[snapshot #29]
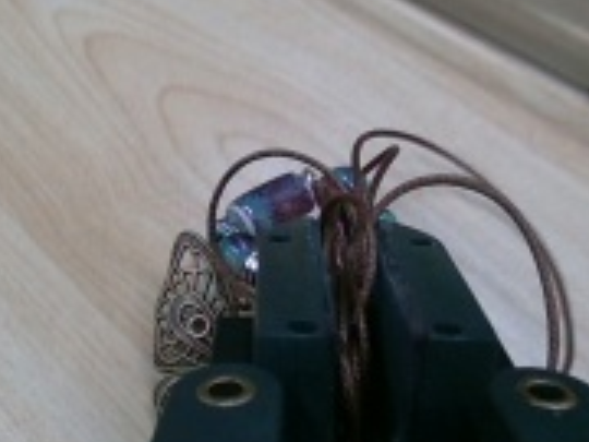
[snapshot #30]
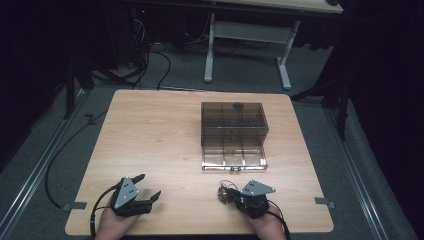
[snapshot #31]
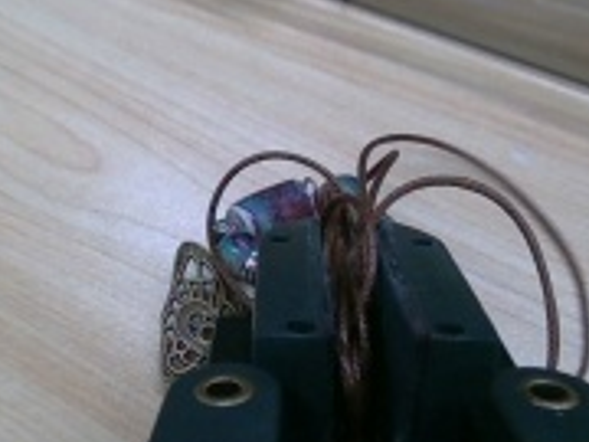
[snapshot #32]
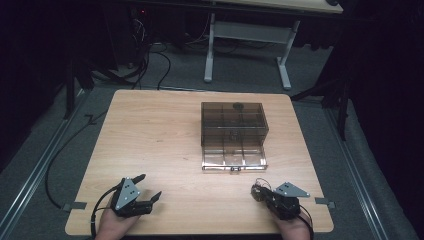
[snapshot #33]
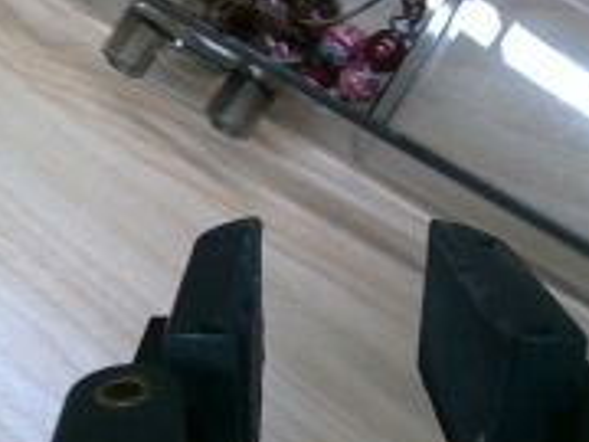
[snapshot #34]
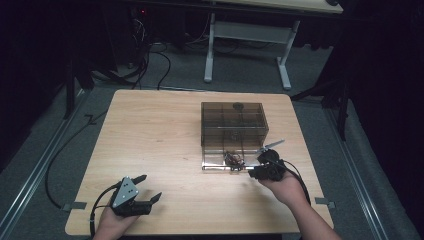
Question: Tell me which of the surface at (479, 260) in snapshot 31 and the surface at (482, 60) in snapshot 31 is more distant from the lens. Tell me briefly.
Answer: The surface at (482, 60) in snapshot 31 is further.

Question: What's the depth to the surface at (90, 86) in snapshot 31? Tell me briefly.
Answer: Estimated at 16 centimeters.

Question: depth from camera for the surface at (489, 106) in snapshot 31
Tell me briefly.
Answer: That's 16 centimeters.

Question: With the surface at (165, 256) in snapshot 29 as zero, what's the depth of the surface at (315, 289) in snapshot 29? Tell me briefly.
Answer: About -6 centimeters.

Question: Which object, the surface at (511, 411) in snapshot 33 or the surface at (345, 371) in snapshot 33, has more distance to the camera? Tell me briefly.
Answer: It's the surface at (345, 371) in snapshot 33.

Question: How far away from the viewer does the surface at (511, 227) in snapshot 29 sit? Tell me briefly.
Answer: The surface at (511, 227) in snapshot 29 sits about 14 centimeters away.

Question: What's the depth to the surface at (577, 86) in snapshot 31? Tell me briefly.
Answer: Its depth is about 16 centimeters.

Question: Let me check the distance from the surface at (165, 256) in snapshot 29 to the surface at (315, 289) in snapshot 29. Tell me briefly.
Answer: roughly 6 centimeters

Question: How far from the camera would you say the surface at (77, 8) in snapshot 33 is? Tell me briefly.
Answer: Roughly 16 centimeters.

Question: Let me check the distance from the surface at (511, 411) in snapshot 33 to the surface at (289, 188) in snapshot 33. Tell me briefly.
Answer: Estimated: 8 centimeters.

